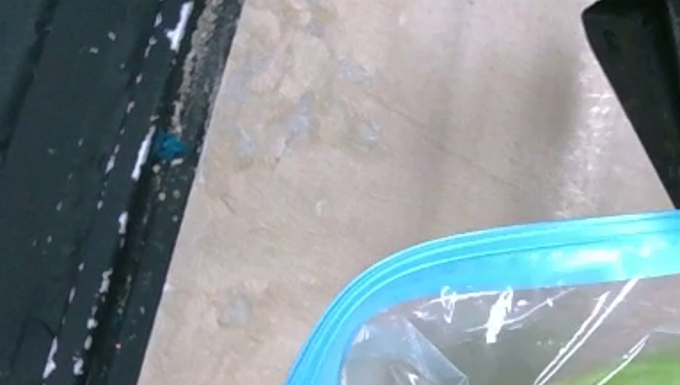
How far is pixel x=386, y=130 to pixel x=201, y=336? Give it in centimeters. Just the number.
9.5
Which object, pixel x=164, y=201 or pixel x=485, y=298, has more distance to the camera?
pixel x=164, y=201
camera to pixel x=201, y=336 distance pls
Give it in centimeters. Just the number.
25.9
